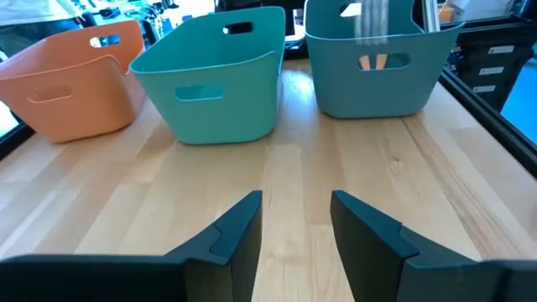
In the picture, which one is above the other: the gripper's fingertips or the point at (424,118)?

In the picture, the point at (424,118) is above the gripper's fingertips.

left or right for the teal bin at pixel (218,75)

I'd say left.

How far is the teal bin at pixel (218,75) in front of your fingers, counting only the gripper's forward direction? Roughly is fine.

0.22 m more.

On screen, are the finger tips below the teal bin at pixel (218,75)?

Yes.

